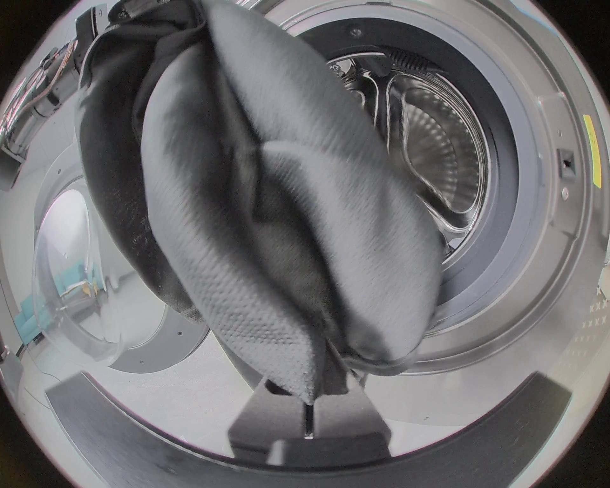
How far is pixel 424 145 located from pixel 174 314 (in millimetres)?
576

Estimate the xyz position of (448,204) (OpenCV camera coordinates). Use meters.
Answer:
(0.321, -0.087, 0.295)

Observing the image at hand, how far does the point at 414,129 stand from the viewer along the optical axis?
0.911 ft

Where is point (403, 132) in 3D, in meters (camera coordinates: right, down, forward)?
(0.210, -0.240, 0.284)

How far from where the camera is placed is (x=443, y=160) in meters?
0.274

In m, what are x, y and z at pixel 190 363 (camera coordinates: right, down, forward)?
(-0.441, 0.462, 0.462)

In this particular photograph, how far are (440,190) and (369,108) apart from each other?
0.802 feet

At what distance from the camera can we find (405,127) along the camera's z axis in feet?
0.919

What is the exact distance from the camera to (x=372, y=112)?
0.983ft

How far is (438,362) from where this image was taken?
12.3cm

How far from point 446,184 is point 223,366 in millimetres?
833

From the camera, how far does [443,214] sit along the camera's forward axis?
0.302 metres

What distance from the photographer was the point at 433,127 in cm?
26.1

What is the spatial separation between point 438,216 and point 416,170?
4.51 inches

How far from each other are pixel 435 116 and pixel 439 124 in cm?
2.1

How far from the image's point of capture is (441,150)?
270mm

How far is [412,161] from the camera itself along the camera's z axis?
0.295 meters
